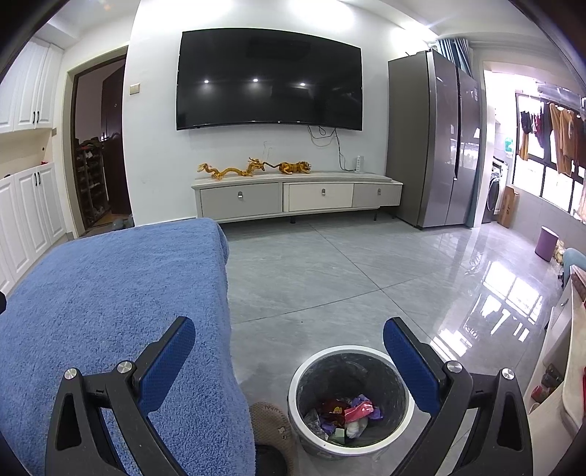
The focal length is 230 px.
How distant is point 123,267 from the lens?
0.344 metres

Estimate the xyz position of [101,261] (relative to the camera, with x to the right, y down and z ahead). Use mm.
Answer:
(-405, 14, 360)

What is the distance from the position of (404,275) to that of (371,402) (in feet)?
3.064

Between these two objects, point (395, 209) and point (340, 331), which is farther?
point (395, 209)

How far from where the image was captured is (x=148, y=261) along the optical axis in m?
0.367

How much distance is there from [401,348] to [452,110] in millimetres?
2351

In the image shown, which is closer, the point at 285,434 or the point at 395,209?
the point at 285,434

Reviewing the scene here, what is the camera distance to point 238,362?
699 mm

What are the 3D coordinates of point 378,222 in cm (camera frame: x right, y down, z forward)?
(82.8, -30.4, 196.7)

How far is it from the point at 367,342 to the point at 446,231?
5.816 ft

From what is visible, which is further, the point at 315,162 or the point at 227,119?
the point at 315,162

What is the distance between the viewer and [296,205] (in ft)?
5.539

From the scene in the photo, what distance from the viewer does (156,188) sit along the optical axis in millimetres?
1524

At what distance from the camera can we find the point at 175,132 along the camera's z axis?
1.371m

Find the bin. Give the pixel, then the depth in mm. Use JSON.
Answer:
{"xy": [304, 366], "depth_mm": 414}

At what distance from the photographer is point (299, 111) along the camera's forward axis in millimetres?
1545

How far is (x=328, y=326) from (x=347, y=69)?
6.683 feet

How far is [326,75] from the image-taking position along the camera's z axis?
1.432 meters
